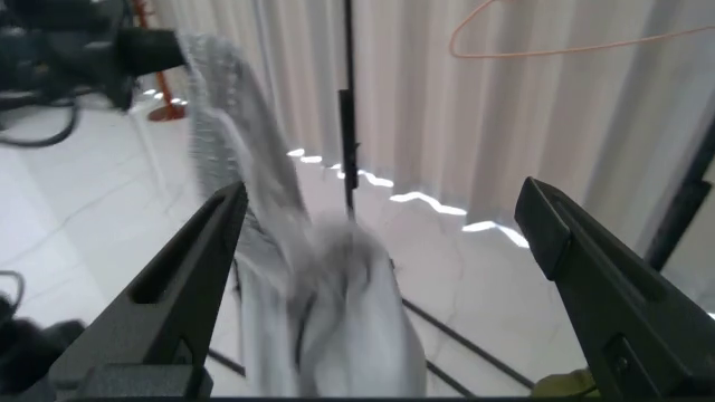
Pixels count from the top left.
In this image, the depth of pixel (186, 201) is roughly one hundred ninety-two centimetres.
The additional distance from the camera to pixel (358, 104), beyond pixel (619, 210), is sixty-five centimetres.
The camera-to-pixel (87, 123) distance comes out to three hundred two centimetres.
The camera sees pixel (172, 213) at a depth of one hundred eighty-four centimetres.
